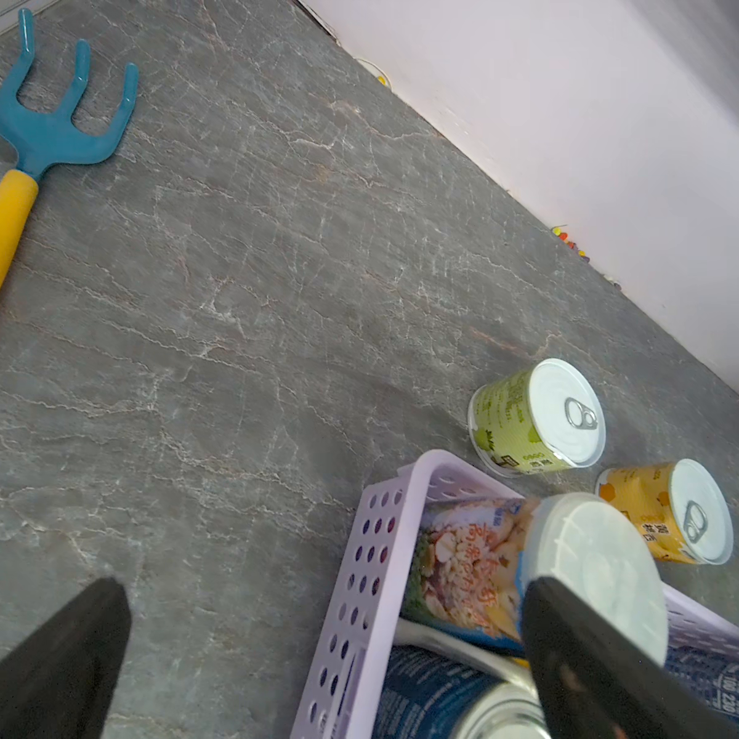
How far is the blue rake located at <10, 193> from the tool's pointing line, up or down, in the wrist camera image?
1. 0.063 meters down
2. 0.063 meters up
2.
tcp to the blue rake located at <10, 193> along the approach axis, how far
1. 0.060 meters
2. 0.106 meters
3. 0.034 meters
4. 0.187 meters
4.
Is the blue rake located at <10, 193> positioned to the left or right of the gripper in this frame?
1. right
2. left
2.
